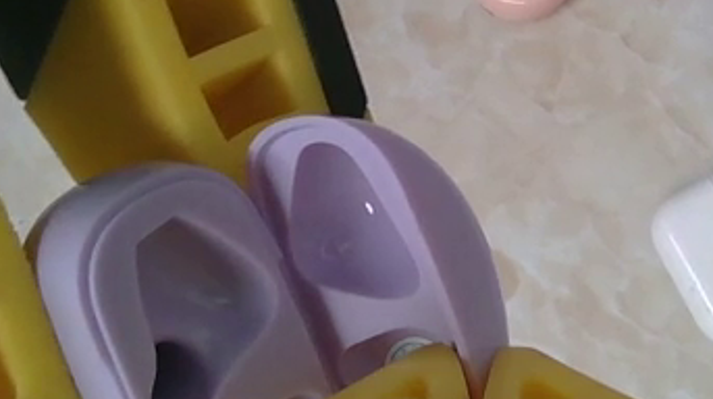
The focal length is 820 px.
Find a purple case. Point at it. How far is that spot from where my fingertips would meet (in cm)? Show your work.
Where the fingertips would meet: pixel (479, 394), depth ~ 9.3 cm
Purple case: pixel (213, 314), depth ~ 8.6 cm
Ahead = object depth - fingertip depth = 8.6 - 9.3 = -0.7 cm
Right of the fingertips ~ -2.8 cm
Down from the fingertips ~ -1.1 cm
Distance = sqrt(ahead**2 + right**2 + down**2) = sqrt((-0.7)**2 + (-2.8)**2 + (-1.1)**2) = 3.1 cm
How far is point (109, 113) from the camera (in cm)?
9.9
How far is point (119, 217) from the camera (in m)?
0.077
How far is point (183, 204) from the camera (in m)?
0.081
